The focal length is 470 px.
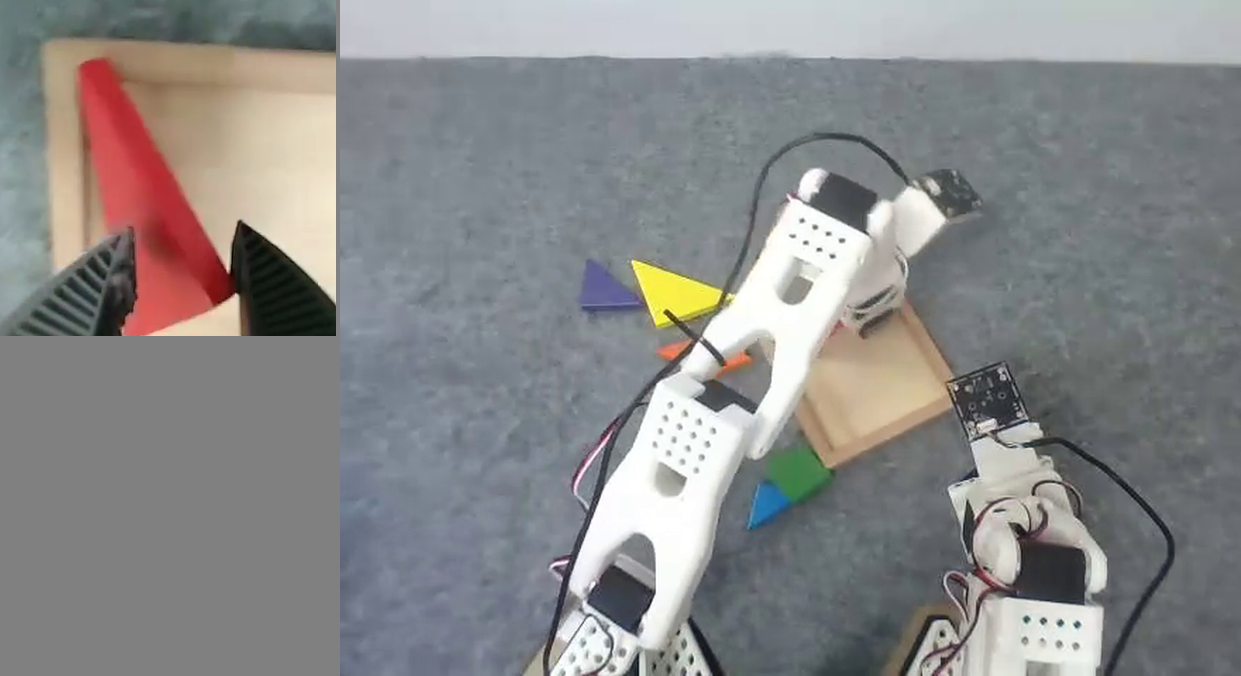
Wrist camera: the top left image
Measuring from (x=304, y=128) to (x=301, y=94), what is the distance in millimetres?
11

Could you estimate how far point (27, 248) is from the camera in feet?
0.537

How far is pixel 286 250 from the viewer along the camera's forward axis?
0.521 ft

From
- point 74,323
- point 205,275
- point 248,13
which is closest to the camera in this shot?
point 74,323

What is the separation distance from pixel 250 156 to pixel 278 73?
0.027 metres

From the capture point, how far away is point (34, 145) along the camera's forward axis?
15.1 centimetres

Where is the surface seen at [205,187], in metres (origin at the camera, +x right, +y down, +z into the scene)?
(0.012, 0.006, 0.152)

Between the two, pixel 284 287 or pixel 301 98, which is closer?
pixel 284 287

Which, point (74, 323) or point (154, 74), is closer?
point (74, 323)

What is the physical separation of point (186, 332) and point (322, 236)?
0.061 meters

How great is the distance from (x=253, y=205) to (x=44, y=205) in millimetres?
69

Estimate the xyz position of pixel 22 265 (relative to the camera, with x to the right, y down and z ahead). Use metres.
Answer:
(-0.051, 0.034, 0.166)

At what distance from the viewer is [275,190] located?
0.152 m

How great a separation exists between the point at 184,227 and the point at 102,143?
1.35 inches

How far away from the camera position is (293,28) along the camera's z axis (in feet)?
0.441

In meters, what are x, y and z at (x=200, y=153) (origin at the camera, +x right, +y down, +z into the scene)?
(0.010, -0.004, 0.148)

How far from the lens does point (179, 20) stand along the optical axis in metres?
0.135

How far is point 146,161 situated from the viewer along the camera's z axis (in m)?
0.120

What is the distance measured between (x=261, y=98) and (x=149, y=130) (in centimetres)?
3.5

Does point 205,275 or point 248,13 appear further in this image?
point 248,13

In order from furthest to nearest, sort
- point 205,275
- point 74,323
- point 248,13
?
point 248,13, point 205,275, point 74,323

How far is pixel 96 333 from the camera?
8.9 cm

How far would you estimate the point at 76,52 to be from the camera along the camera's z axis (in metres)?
0.134
